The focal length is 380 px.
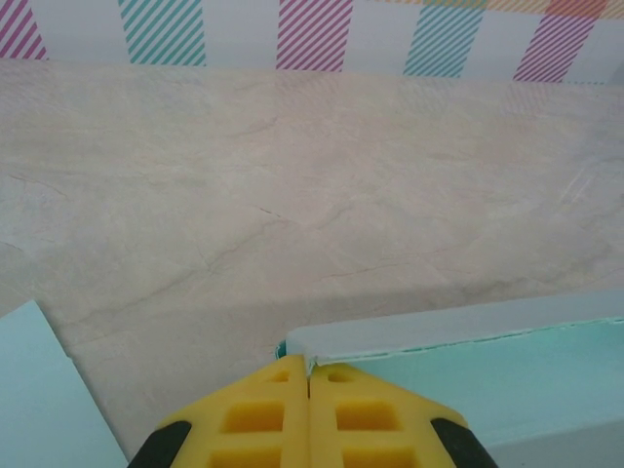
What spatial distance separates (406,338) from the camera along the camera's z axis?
98 millimetres

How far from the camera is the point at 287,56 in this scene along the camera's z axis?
1.572 ft

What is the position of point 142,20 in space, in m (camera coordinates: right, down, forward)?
(-0.183, -0.240, 0.424)

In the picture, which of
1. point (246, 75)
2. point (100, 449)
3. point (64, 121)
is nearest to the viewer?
point (100, 449)

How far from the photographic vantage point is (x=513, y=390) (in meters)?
0.107

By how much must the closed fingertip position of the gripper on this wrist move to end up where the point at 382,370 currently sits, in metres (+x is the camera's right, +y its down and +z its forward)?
(0.019, 0.000, 0.005)

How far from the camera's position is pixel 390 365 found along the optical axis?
99mm

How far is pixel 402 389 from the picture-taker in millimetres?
74

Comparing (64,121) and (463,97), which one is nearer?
(64,121)

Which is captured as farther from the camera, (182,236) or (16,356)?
(182,236)

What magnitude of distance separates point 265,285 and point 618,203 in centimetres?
34.3

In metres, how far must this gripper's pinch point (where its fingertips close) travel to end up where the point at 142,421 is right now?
0.131

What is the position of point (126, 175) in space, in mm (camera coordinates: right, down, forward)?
(-143, -48, 303)

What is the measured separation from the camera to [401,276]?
0.264 meters

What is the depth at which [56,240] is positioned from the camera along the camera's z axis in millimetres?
251

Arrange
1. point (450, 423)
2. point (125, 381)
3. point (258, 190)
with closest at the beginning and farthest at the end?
point (450, 423), point (125, 381), point (258, 190)

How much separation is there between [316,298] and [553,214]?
235 millimetres

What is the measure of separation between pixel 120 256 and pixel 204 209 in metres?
0.068

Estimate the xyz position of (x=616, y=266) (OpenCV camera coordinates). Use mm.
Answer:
(242, 24, 295)

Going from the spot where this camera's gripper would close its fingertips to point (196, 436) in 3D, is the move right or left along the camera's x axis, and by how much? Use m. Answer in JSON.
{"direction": "left", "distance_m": 0.018}

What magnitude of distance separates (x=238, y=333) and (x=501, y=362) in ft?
0.487

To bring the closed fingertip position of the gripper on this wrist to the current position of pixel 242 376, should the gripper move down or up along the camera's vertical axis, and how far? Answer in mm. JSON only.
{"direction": "down", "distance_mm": 40}

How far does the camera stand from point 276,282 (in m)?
0.248

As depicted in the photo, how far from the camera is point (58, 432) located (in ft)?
0.572

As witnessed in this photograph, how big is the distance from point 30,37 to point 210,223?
0.343m

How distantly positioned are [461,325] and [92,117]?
37.2 cm

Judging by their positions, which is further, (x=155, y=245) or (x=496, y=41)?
(x=496, y=41)
